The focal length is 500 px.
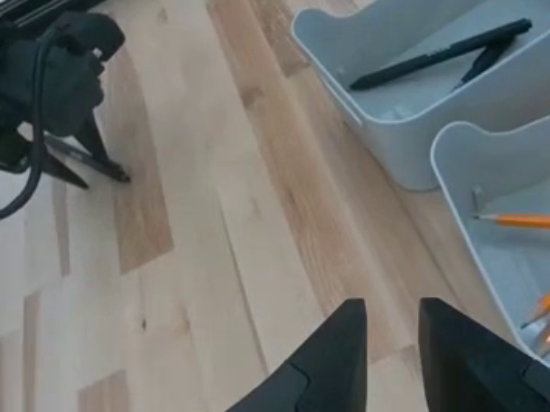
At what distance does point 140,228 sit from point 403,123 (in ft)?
0.786

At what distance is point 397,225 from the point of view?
32.4 cm

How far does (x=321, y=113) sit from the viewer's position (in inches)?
15.97

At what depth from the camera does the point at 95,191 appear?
46.3 cm

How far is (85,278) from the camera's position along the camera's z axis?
412 millimetres

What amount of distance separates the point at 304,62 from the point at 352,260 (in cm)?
20.5

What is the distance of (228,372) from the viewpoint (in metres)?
0.317

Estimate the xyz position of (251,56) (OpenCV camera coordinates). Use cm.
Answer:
(-1.9, -13.8, 48.1)

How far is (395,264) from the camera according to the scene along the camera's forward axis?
12.18 inches

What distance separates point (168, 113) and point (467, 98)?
296mm

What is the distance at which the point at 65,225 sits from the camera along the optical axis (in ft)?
1.492

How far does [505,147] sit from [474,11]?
18.1 centimetres

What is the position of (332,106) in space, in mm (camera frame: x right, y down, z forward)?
(47, -80, 406)

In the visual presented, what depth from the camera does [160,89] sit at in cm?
50.8

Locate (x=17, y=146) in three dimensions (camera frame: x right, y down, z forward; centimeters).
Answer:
(-18.5, -4.3, 39.7)

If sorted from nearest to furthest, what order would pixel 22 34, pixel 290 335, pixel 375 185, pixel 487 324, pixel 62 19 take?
pixel 487 324 < pixel 290 335 < pixel 375 185 < pixel 22 34 < pixel 62 19

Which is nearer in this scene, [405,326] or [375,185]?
[405,326]

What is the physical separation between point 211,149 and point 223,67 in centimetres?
9.9

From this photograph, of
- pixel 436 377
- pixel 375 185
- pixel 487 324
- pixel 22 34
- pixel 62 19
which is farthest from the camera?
pixel 62 19

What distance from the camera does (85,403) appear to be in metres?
0.348

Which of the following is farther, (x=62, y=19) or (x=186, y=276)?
(x=62, y=19)

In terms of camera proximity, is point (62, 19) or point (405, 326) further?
point (62, 19)

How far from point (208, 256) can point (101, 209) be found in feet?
0.414
